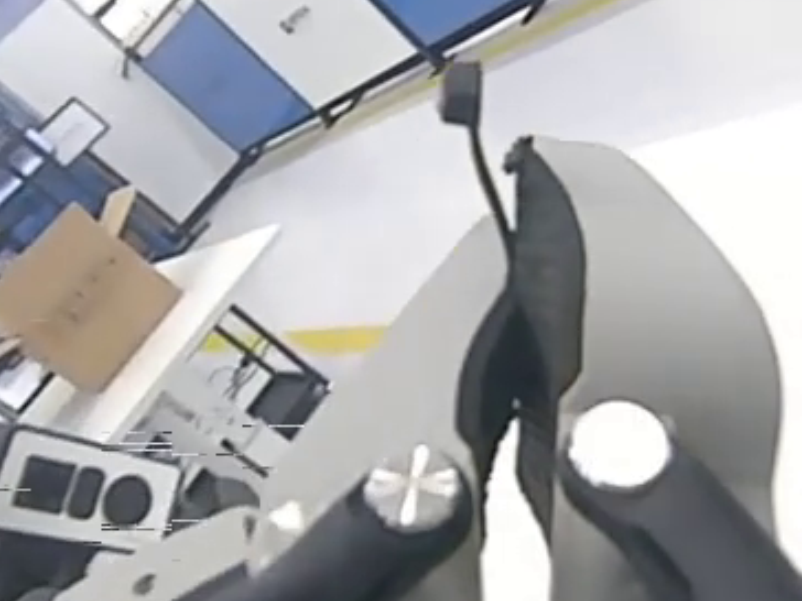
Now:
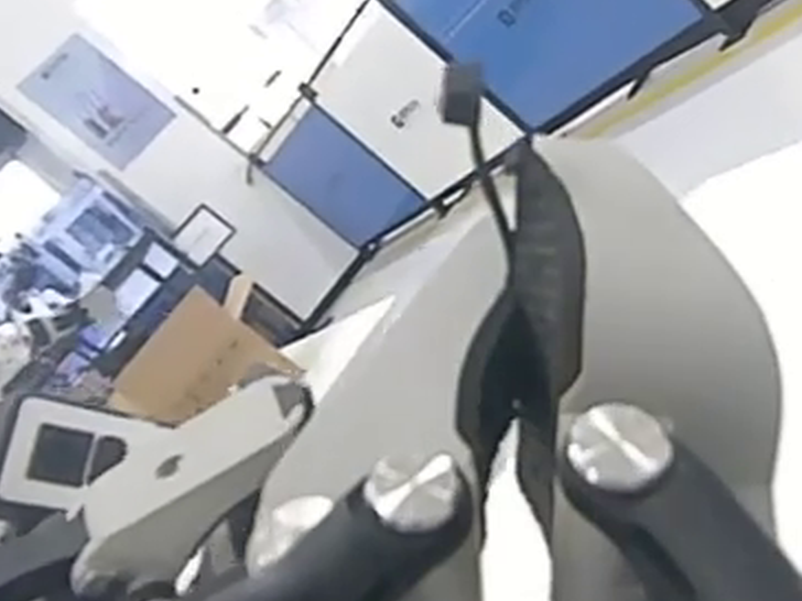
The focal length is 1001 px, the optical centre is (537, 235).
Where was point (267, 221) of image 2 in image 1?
[144, 119]
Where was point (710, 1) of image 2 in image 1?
out of view
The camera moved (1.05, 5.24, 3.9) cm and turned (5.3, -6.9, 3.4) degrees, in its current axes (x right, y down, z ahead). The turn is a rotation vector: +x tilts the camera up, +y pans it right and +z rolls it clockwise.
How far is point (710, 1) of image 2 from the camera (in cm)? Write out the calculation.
In image 1: out of view, so can't triangulate
Depth by eye ≈ 329.5 cm
